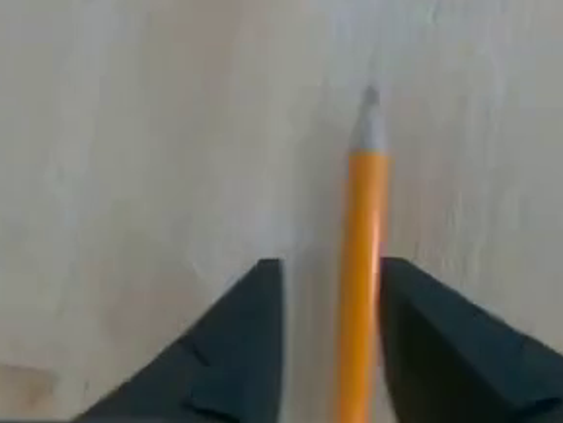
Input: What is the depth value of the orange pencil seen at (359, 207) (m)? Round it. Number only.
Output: 0.13
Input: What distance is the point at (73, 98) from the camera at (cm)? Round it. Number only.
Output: 14
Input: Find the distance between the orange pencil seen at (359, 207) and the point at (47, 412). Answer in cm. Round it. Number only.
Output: 8
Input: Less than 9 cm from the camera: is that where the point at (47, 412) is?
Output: no
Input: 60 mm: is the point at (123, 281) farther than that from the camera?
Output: yes
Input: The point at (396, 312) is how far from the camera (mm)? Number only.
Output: 94
